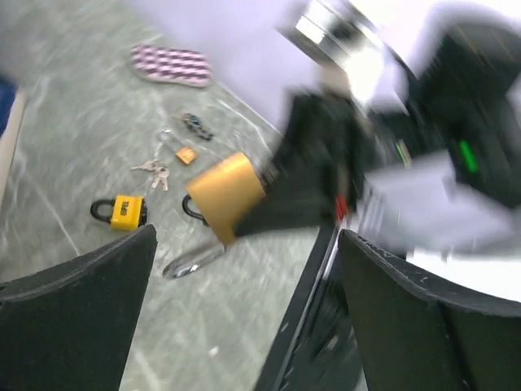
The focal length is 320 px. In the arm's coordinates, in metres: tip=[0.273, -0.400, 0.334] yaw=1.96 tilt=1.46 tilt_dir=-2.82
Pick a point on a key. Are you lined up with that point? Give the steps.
Key: pixel (161, 171)
Going straight down, the gripper lands at: (127, 331)
Error right in the picture ≈ -0.002 m
Error up in the picture ≈ 0.235 m
Picture right, in the arm's axes = (cos(yaw), sin(yaw)) = (cos(1.96), sin(1.96)) = (-0.379, 0.925)
Picture up, in the arm's axes = (-sin(yaw), cos(yaw)) = (-0.925, -0.379)
Move = error right × picture right + error up × picture up = -0.002 × (-0.379, 0.925) + 0.235 × (-0.925, -0.379) = (-0.217, -0.091) m
Goal = tip + move = (0.273, -0.400) + (-0.217, -0.091) = (0.056, -0.491) m
Length of the move = √((-0.217)² + (-0.091)²) = 0.235 m
Lined up (within 0.02 m)? 0.235 ≥ 0.02, so no
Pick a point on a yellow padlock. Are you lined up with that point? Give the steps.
Yellow padlock: pixel (129, 208)
Going straight down, the gripper lands at: (127, 331)
Error right in the picture ≈ -0.036 m
Error up in the picture ≈ 0.147 m
Picture right, in the arm's axes = (cos(yaw), sin(yaw)) = (cos(1.96), sin(1.96)) = (-0.379, 0.925)
Picture up, in the arm's axes = (-sin(yaw), cos(yaw)) = (-0.925, -0.379)
Move = error right × picture right + error up × picture up = -0.036 × (-0.379, 0.925) + 0.147 × (-0.925, -0.379) = (-0.122, -0.089) m
Goal = tip + move = (0.273, -0.400) + (-0.122, -0.089) = (0.151, -0.489) m
Length of the move = √((-0.122)² + (-0.089)²) = 0.151 m
Lined up (within 0.02 m)? 0.151 ≥ 0.02, so no
